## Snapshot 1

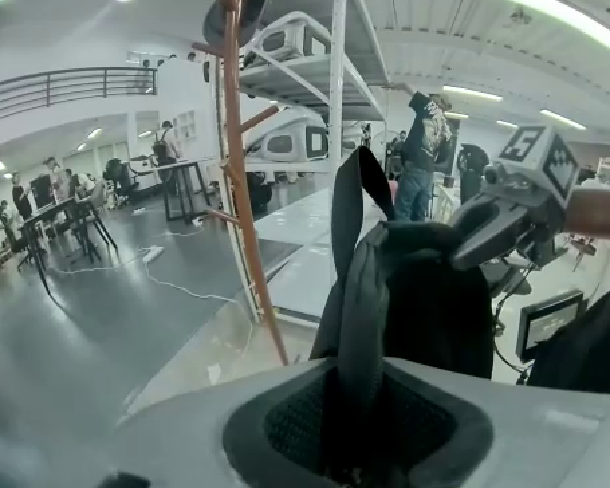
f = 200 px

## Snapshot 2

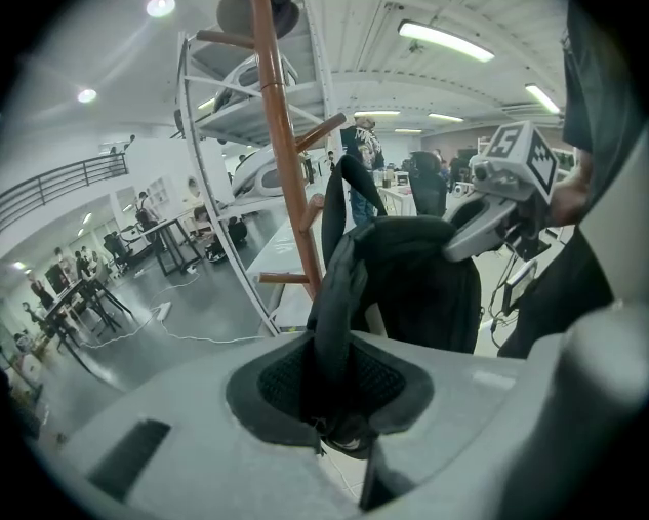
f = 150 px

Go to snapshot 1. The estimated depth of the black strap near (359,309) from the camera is ninety-seven millimetres.
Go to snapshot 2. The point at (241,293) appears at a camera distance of one thousand two hundred eighty millimetres.
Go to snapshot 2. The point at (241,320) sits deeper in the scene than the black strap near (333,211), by nine hundred millimetres.
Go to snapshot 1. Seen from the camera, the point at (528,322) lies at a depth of one hundred ninety-eight millimetres.
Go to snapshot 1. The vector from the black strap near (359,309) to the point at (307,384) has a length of forty-four millimetres.
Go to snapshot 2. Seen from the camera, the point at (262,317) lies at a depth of one thousand twenty-eight millimetres.
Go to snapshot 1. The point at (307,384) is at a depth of seventy-four millimetres.
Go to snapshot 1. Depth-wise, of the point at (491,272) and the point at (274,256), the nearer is the point at (491,272).
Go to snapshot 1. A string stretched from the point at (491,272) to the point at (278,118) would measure one thousand three hundred sixty-nine millimetres.
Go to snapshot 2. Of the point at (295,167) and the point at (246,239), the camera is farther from the point at (246,239).
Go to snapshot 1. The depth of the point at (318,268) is one thousand six hundred sixty-six millimetres.
